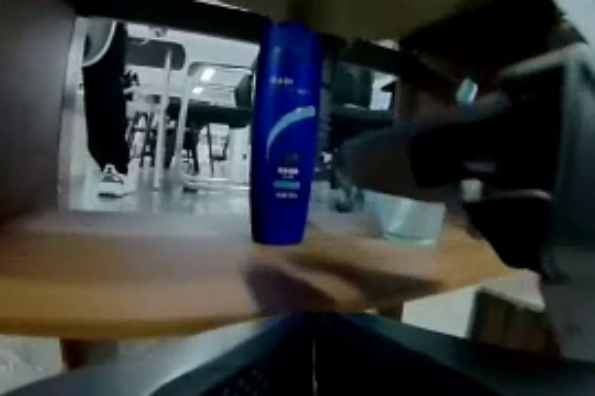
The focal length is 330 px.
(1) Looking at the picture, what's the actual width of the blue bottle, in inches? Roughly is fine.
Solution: 2
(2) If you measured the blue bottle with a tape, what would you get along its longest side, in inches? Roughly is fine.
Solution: 7
